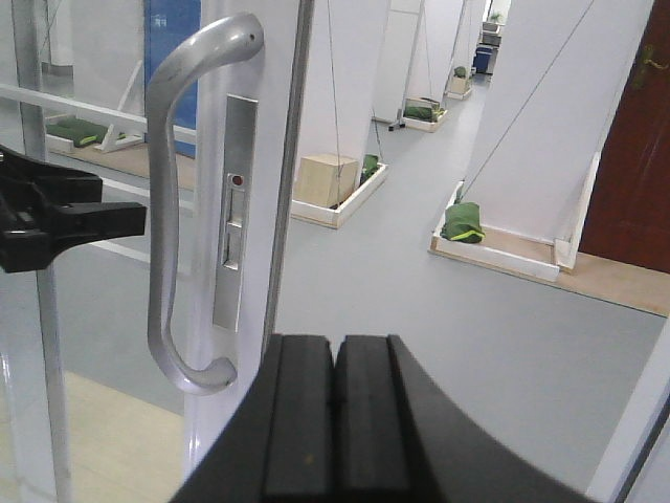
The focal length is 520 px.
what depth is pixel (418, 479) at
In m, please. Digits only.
0.07

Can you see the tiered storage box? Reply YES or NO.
NO

